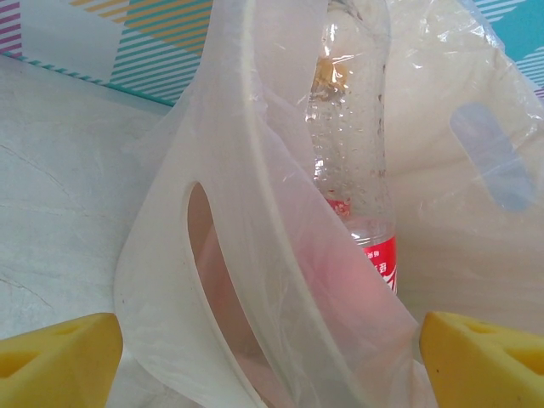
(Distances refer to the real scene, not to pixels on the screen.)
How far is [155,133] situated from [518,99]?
13.93 inches

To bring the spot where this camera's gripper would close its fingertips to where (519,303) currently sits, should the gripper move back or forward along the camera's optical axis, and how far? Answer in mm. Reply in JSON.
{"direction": "forward", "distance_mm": 131}

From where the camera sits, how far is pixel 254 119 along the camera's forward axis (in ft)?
0.247

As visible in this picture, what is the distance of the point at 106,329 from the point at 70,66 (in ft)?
1.271

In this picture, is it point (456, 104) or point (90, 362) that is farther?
point (456, 104)

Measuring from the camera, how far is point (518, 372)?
60 mm

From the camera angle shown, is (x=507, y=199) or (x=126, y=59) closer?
(x=507, y=199)

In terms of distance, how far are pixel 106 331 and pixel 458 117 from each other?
10.67 inches

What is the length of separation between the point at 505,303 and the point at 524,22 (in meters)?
0.326

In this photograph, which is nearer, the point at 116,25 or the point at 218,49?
the point at 218,49

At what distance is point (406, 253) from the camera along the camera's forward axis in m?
0.293

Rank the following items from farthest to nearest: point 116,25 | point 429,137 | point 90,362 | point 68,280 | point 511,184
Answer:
point 116,25
point 68,280
point 429,137
point 511,184
point 90,362

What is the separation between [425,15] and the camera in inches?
8.58

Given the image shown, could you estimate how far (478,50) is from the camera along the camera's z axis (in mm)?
227

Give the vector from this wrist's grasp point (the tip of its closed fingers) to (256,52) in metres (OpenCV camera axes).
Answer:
(-0.004, -0.074, -0.008)

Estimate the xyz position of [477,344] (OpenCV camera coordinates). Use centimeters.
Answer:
(4.5, 3.0, 7.0)

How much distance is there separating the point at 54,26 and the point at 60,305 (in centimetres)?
27.2

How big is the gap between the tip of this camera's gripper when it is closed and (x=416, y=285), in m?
0.230

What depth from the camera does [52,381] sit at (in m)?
0.065

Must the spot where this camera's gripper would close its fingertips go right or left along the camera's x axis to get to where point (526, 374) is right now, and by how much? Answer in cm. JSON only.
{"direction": "right", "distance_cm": 4.6}

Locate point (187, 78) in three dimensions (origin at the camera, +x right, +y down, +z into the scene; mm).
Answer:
(-98, -155, 407)

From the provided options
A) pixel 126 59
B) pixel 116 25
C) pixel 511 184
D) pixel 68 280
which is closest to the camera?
pixel 511 184

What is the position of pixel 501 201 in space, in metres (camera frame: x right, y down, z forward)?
(0.170, -0.002, 0.240)

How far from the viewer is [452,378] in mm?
79

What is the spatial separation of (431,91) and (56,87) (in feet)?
1.216

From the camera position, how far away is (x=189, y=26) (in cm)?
34.4

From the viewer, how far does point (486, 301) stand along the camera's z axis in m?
0.239
